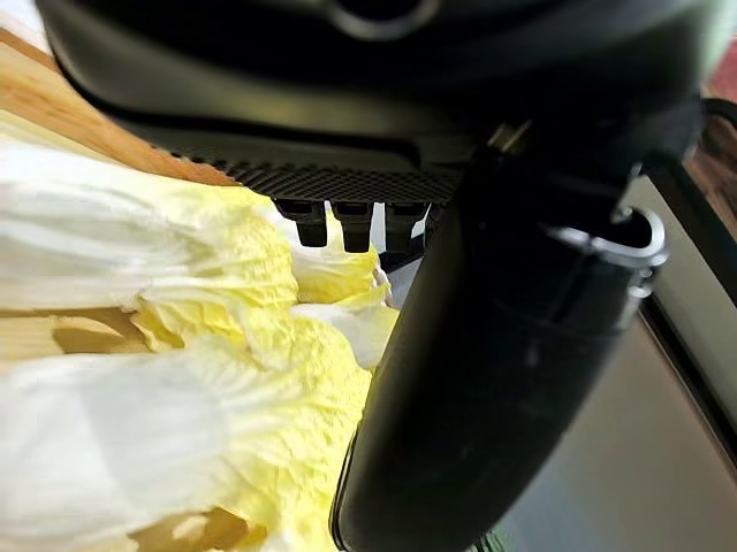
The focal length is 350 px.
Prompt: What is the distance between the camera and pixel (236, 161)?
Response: About 7.1 cm.

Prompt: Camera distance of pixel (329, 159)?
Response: About 6.7 cm.

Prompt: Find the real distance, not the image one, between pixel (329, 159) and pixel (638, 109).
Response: About 4.9 cm.

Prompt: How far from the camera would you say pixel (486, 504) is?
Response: About 6.4 cm.

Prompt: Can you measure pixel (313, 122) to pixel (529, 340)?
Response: About 4.7 cm.

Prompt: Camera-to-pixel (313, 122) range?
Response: About 5.4 cm.

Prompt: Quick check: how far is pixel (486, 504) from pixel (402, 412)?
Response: About 2.3 cm.

